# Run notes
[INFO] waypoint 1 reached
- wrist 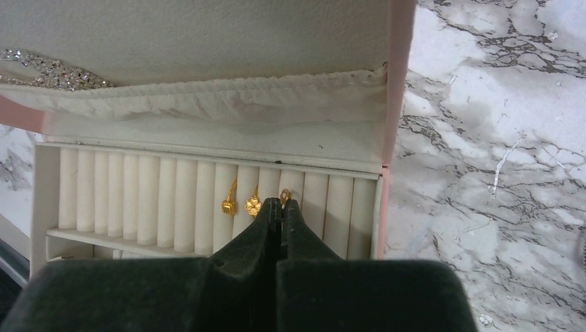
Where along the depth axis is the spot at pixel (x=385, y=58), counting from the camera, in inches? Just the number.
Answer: 3.2
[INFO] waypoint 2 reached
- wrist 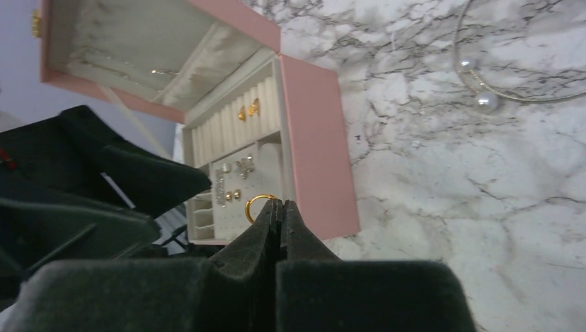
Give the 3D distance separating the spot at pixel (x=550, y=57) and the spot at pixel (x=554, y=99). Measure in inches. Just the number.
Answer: 1.1
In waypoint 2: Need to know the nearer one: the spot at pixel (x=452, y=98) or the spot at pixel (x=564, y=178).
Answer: spot at pixel (x=564, y=178)
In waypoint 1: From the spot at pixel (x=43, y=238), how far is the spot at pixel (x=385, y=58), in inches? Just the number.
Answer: 9.7
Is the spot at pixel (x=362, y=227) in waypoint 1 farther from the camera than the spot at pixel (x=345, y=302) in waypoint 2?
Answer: Yes
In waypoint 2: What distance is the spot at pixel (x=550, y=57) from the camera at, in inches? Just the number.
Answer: 7.5
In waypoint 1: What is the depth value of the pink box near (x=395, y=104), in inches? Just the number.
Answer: 4.2
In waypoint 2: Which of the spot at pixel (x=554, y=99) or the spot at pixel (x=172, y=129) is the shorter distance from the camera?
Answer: spot at pixel (x=554, y=99)
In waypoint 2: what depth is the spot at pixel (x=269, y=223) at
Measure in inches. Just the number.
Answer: 4.2
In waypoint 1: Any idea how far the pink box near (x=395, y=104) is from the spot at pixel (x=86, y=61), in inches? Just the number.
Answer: 4.6
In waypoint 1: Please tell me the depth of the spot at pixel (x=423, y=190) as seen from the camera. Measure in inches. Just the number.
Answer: 8.1
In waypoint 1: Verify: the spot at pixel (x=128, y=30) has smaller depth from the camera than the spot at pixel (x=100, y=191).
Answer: Yes
